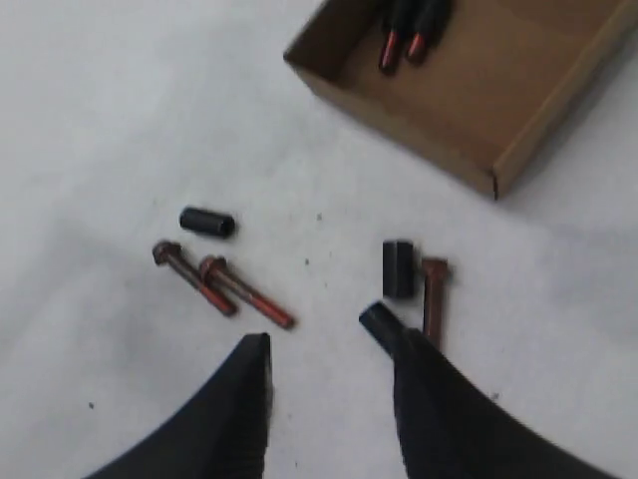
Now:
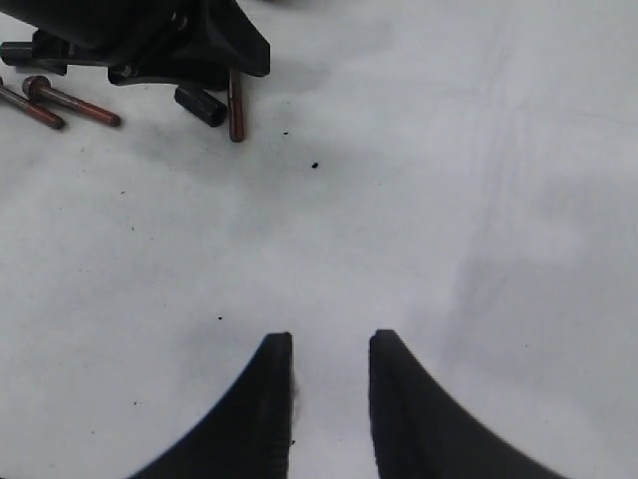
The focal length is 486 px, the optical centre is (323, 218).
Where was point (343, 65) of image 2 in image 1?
[583, 313]
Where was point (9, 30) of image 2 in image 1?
[190, 182]
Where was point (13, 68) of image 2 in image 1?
[191, 229]
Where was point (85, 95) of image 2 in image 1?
[260, 280]
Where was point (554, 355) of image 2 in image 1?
out of view
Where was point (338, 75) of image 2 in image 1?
[573, 326]
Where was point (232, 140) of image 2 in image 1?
hidden
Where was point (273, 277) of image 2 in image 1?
out of view
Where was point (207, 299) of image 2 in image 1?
out of view
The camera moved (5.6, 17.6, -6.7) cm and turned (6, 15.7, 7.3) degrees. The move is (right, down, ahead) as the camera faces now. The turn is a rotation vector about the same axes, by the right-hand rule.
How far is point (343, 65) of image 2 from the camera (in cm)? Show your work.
In image 1: (583, 313)
Lens distortion: small
Without the rotation = (583, 313) rotated by (-6, -15.7, -7.3) degrees = (446, 331)
Shift in y = 331 − 65 = 266 px
Pixels from centre = 331 − 218 = 113 px
Depth = (focal length × move down − pixels from centre × move ahead) ÷ shift = (486 × 17.6 − 113 × (-6.7)) ÷ 266 = (8553.6 − (-757.1)) ÷ 266 = 9310.7 ÷ 266 = 35.0 cm
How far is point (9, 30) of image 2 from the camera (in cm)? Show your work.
In image 1: (190, 182)
Lens distortion: small
Without the rotation = (190, 182) rotated by (-6, -15.7, -7.3) degrees = (31, 260)
Shift in y = 260 − 30 = 230 px
Pixels from centre = 260 − 218 = 42 px
Depth = (focal length × move down − pixels from centre × move ahead) ÷ shift = (486 × 17.6 − 42 × (-6.7)) ÷ 230 = (8553.6 − (-281.4)) ÷ 230 = 8835 ÷ 230 = 38.4 cm
